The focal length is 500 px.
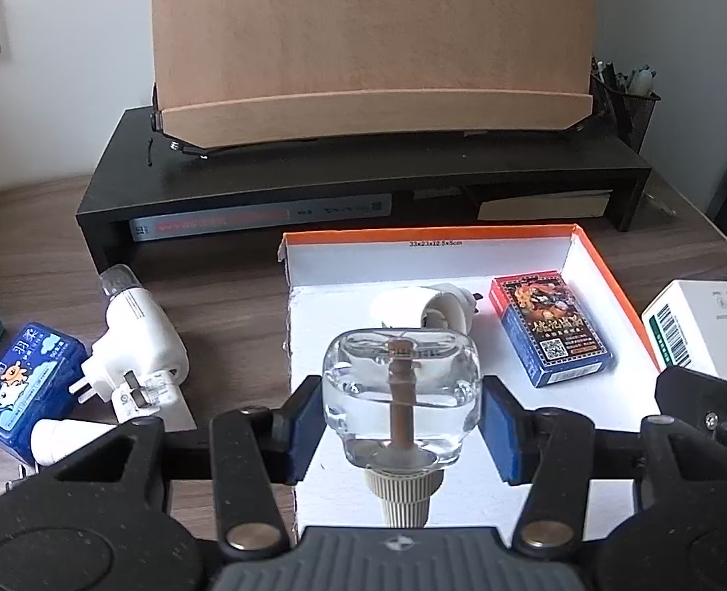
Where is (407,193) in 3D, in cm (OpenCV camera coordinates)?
(4.0, -9.4, 45.5)

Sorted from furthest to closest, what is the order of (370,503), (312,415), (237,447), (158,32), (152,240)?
1. (152,240)
2. (158,32)
3. (370,503)
4. (312,415)
5. (237,447)

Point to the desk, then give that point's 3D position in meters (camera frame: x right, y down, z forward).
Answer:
(25, 245), at (-0.337, -0.045, 0.410)

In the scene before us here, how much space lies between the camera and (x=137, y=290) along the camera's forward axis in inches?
11.78

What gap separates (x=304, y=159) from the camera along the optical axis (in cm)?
37.2

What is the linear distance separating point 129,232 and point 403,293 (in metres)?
0.26

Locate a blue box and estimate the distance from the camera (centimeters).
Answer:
[25, 386], 26.1 centimeters

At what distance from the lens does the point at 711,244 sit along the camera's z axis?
441 mm

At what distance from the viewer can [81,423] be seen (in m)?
0.25

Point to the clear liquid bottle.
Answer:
(401, 397)

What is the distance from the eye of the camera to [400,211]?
17.73 inches

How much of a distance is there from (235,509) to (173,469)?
0.03 meters

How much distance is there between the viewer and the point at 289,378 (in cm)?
31.8

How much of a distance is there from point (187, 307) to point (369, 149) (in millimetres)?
189

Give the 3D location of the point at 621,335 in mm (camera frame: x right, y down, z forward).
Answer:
(176, 29, 308)

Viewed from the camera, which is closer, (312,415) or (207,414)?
(312,415)

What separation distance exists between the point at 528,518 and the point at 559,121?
423 mm

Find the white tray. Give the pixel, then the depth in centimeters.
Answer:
(597, 263), 33.7 centimeters

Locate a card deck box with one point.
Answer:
[551, 328]

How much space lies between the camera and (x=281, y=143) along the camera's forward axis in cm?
38.8

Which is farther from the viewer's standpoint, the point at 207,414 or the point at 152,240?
the point at 152,240

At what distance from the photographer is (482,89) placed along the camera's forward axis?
38.8 centimetres
